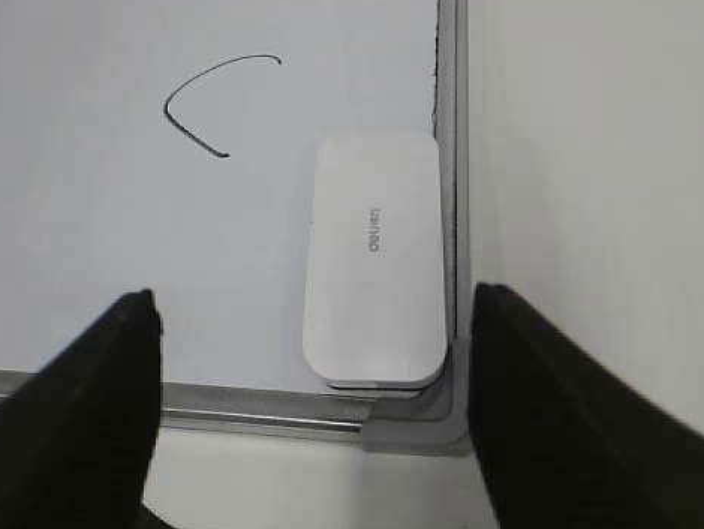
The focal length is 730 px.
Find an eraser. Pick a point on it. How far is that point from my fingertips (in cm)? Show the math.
Where the fingertips would meet: at (310, 336), depth ≈ 12.1 cm
Eraser: at (376, 258), depth ≈ 33.5 cm
Forward = object depth - fingertip depth = 33.5 - 12.1 = 21.4 cm
Right of the fingertips ≈ 2.8 cm
Down from the fingertips ≈ 0.9 cm
Total distance = sqrt(forward^2 + right^2 + down^2) = sqrt(21.4^2 + 2.8^2 + 0.9^2) = 21.6 cm
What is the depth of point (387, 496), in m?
0.311
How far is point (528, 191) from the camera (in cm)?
38.9
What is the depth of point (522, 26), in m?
0.459
